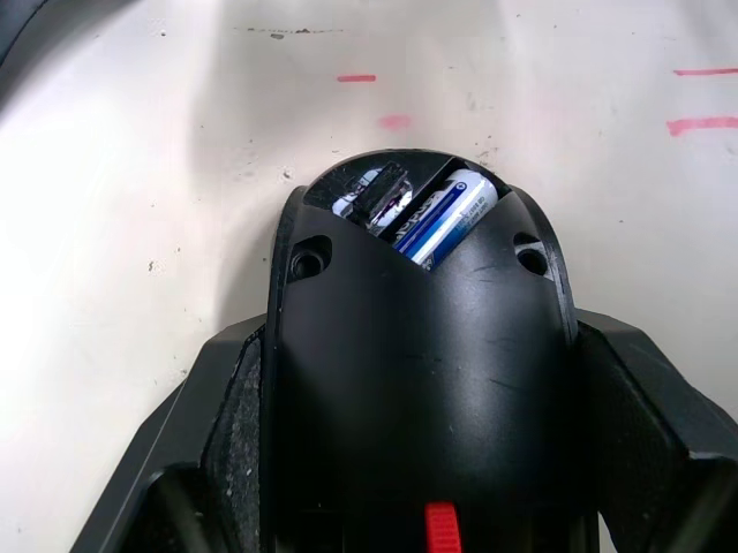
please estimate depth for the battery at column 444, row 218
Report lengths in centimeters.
9.0 centimeters
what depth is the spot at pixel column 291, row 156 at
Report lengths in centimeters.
12.8 centimeters
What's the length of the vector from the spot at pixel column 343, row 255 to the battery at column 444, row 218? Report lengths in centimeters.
2.2 centimeters
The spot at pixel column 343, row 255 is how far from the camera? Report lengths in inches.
3.3 inches
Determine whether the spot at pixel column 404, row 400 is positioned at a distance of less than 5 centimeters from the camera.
no
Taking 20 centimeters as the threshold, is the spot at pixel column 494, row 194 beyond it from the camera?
no
